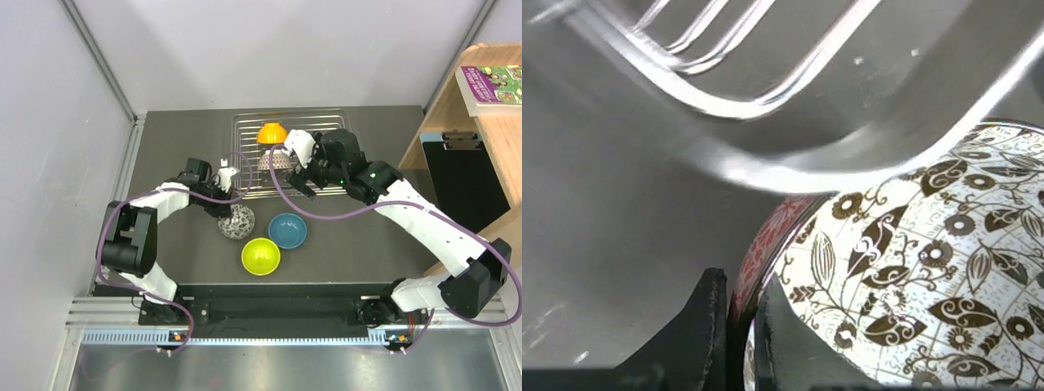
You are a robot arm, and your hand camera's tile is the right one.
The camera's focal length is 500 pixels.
Query: Find which of the spot at [663, 17] and the mosaic bowl @ [964, 282] lies farther from the camera.
Result: the mosaic bowl @ [964, 282]
Query: Find which of the spot at [980, 329] and the spot at [620, 238] lies farther from the camera.
Result: the spot at [980, 329]
Query: What's the as-the-crow-flies distance from the spot at [988, 155] to the mosaic bowl @ [964, 282]?
Result: about 5.4cm
Query: Give me the direct distance from the spot at [648, 310] to the spot at [568, 345].
Result: about 2.7cm
Query: Tell me the distance from the viewpoint to the spot at [988, 155].
Result: about 14.1cm
Query: please estimate depth for the spot at [756, 97]
Result: about 15.5cm
Query: What's the distance from my viewpoint to the spot at [568, 345]?
Result: about 14.9cm
Query: Quick one: depth of the spot at [648, 310]?
Result: about 15.7cm
